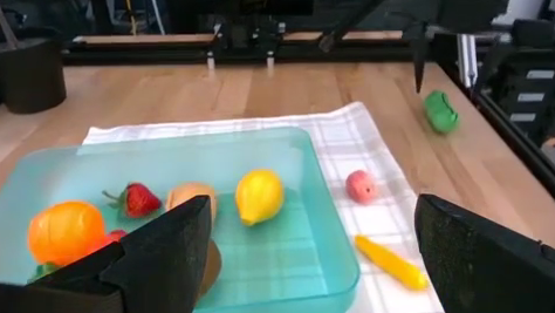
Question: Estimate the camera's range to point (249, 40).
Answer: 0.688 m

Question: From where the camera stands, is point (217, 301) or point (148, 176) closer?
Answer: point (217, 301)

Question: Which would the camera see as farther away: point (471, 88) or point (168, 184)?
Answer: point (471, 88)

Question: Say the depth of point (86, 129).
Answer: 0.509 m

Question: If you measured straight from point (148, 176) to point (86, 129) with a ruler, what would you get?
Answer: 0.202 m

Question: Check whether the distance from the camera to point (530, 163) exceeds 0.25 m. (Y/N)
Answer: Y

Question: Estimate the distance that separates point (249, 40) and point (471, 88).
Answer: 0.380 m

